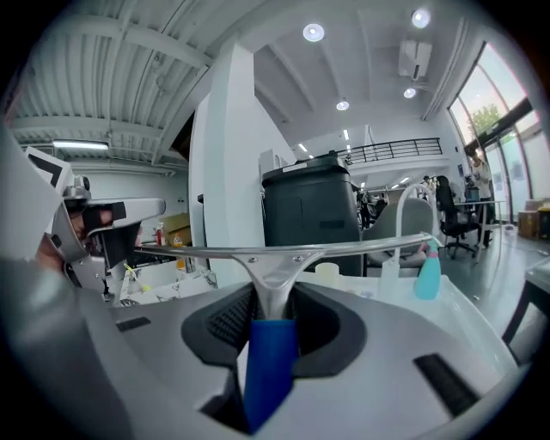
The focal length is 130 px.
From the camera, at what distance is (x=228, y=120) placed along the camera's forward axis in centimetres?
52.5

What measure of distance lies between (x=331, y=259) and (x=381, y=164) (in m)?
5.633

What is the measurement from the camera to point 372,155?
4.205 meters

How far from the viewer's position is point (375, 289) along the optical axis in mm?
337

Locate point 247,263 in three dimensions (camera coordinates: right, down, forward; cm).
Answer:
(-2.5, 4.0, 11.3)

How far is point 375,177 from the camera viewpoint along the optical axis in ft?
15.079

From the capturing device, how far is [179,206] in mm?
3223

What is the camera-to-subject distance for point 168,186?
9.716ft

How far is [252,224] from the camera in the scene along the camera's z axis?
2.099ft

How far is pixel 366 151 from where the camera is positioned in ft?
14.135

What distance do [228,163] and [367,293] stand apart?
739 mm

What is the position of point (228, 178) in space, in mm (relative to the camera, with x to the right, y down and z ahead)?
(-201, -175, 529)

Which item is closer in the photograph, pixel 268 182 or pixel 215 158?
pixel 215 158

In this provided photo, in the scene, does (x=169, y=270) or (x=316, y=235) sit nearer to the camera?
(x=316, y=235)

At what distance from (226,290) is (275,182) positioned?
2.250 feet

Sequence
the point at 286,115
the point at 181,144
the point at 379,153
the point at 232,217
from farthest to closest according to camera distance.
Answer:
1. the point at 286,115
2. the point at 379,153
3. the point at 181,144
4. the point at 232,217

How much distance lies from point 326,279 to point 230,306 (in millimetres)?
407

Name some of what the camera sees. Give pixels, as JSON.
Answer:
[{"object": "handle", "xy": [271, 344]}]
